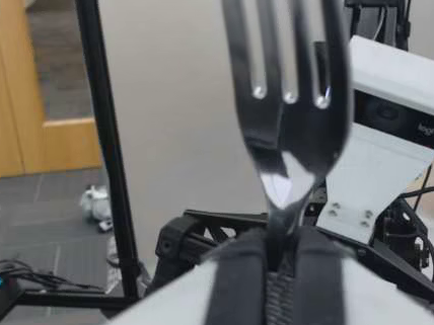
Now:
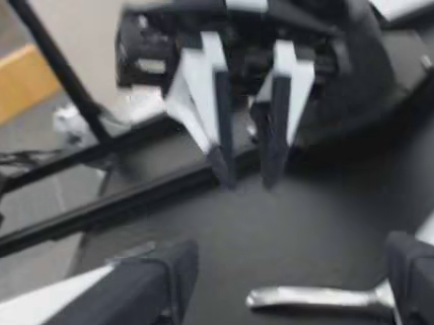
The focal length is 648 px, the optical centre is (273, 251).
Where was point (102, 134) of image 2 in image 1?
[132, 292]
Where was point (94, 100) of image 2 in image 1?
[138, 259]
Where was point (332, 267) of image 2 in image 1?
out of view
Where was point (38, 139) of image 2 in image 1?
[60, 204]
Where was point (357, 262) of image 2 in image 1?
out of view
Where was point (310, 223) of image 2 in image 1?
out of view
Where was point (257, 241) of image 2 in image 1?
out of view
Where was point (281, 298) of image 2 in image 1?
out of view
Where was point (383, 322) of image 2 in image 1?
out of view
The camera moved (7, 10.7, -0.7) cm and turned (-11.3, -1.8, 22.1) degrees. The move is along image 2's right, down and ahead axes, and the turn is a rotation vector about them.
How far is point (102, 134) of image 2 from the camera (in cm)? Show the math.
Same point in image 1: (132, 292)
Lens distortion: small
With the camera's turn undone = (132, 292) rotated by (11.3, 1.8, -22.1) degrees = (154, 213)
Shift in y = 213 − 134 = 79 px
Pixels from centre = 213 − 251 = -38 px
Depth = (focal length × move down − pixels from centre × move ahead) ÷ shift = (648 × 10.7 − (-38) × (-0.7)) ÷ 79 = (6933.6 − 26.6) ÷ 79 = 6907 ÷ 79 = 87.4 cm
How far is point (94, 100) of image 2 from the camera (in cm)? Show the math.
Same point in image 1: (138, 259)
Lens distortion: small
With the camera's turn undone = (138, 259) rotated by (11.3, 1.8, -22.1) degrees = (146, 180)
Shift in y = 180 − 100 = 80 px
Pixels from centre = 180 − 251 = -71 px
Depth = (focal length × move down − pixels from centre × move ahead) ÷ shift = (648 × 10.7 − (-71) × (-0.7)) ÷ 80 = (6933.6 − 49.7) ÷ 80 = 6883.9 ÷ 80 = 86.0 cm
